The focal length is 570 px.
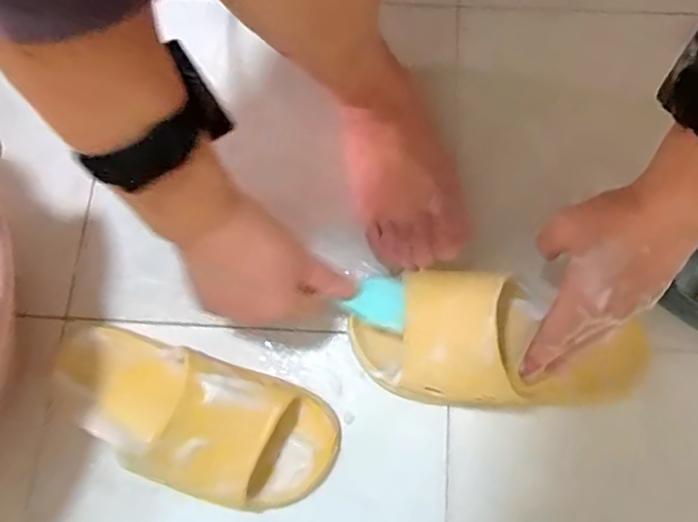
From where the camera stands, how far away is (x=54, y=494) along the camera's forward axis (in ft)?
1.53

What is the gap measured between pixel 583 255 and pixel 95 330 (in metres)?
0.39

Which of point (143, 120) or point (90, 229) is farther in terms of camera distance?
point (90, 229)

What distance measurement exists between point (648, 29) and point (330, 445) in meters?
0.51

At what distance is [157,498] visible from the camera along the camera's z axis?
19.05 inches

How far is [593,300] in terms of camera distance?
1.247 ft

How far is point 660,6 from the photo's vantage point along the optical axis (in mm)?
632

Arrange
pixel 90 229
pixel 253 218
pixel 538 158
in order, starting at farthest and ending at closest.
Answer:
1. pixel 538 158
2. pixel 90 229
3. pixel 253 218

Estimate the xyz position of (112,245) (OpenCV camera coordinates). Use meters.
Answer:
(-0.211, -0.014, 0.528)

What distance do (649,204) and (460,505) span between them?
0.900 feet

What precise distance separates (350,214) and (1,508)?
0.34 meters

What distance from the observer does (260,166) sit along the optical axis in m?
0.58

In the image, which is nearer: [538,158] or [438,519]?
[438,519]

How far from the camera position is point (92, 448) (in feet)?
1.56

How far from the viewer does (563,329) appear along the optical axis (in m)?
0.40

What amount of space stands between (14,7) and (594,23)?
0.54m

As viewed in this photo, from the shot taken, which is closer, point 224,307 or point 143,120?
point 143,120

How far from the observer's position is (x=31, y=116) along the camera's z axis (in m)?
0.55

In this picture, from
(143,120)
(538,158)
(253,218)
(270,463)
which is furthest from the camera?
(538,158)

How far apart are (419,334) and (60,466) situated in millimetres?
299

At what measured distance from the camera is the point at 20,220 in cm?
50.3

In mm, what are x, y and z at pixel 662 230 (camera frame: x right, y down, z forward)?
(190, -19, 334)

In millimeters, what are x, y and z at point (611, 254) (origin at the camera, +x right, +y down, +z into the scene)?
(170, -4, 360)
